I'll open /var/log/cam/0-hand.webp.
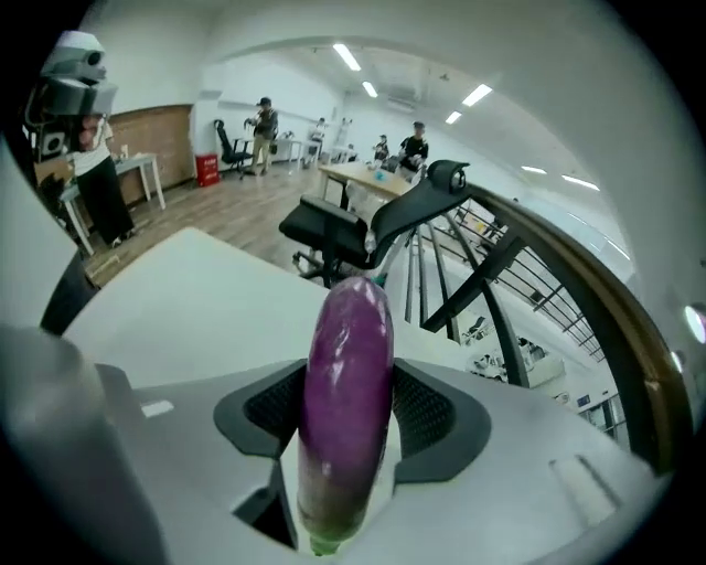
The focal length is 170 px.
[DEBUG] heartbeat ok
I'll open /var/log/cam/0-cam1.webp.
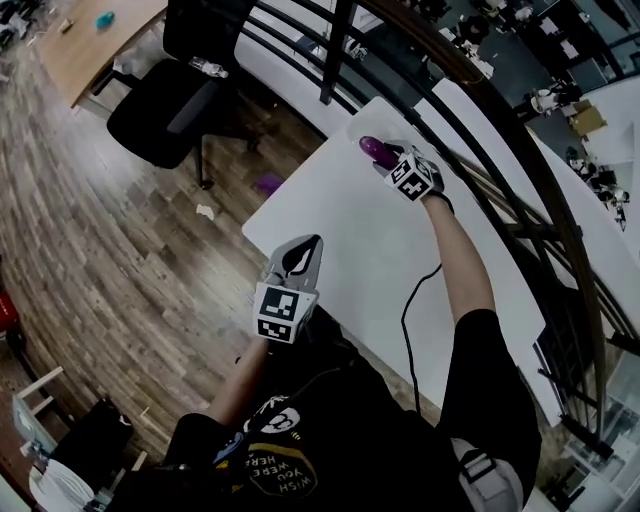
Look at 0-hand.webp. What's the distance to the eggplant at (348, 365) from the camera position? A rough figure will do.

3 inches

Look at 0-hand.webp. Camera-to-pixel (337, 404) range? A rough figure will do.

3 inches

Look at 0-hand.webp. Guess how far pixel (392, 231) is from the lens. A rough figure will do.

31 inches

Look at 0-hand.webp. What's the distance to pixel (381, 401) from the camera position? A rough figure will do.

3 inches

